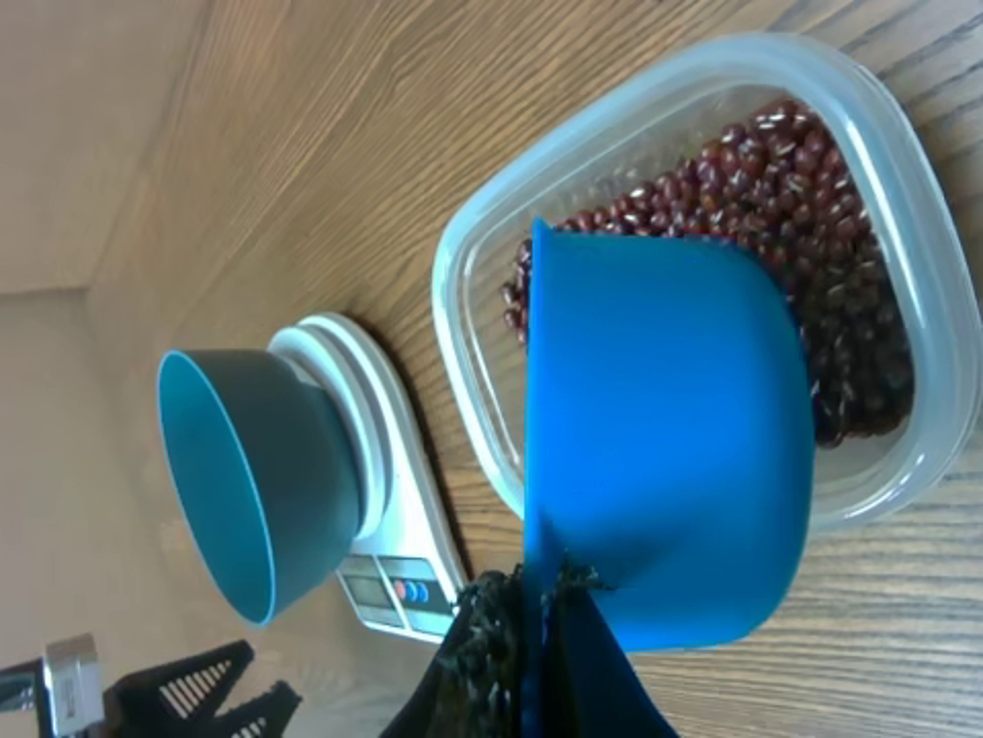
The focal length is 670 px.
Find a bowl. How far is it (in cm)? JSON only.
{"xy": [254, 437], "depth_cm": 33.3}
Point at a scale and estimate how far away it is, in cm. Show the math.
Position in the image: (400, 575)
Endpoints: (317, 314), (420, 638)
Size in the image = sqrt((420 - 317)**2 + (638 - 314)**2) = 340 px
Real size ~ 22.0 cm
Depth = focal length * real size / size in the image = 670 * 22.0 / 340 = 43.4 cm
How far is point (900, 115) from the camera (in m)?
0.128
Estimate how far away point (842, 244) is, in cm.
16.5
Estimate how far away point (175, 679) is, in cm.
44.4
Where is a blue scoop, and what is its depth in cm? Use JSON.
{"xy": [668, 411], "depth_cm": 10.3}
